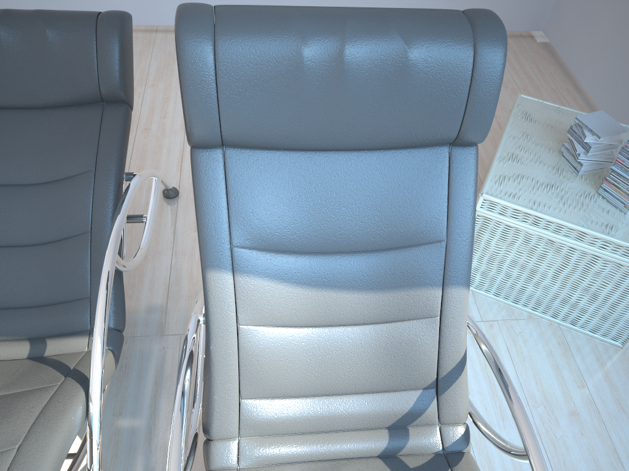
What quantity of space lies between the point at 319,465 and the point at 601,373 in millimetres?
1257

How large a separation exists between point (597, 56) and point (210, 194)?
2872 mm

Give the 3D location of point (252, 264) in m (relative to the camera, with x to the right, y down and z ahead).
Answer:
(-0.15, 0.07, 1.33)

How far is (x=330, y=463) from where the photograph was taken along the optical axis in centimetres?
142

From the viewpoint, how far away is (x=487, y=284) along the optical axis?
224 centimetres

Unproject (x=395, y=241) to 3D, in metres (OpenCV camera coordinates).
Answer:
(0.20, 0.01, 1.38)

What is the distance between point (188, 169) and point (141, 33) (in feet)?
4.55

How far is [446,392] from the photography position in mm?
1438

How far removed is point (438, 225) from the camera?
4.47ft

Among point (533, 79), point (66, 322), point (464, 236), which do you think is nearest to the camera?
point (464, 236)

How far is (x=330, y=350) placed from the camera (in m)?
1.42

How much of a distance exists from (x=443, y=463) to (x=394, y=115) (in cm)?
89

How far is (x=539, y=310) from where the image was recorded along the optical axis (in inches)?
87.0

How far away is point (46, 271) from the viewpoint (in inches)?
66.2

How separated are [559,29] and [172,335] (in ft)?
10.4

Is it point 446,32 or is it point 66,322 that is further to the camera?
point 66,322

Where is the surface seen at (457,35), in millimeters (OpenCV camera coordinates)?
(317, -441, 1202)

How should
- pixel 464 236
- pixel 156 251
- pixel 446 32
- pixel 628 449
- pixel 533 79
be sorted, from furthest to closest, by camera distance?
pixel 533 79 > pixel 156 251 > pixel 628 449 > pixel 464 236 > pixel 446 32

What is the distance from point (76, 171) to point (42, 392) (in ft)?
2.39

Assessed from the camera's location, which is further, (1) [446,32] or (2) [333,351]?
(2) [333,351]

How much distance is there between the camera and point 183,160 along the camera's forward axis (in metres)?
2.72

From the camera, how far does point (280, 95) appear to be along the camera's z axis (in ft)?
3.96

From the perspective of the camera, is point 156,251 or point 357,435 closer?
point 357,435
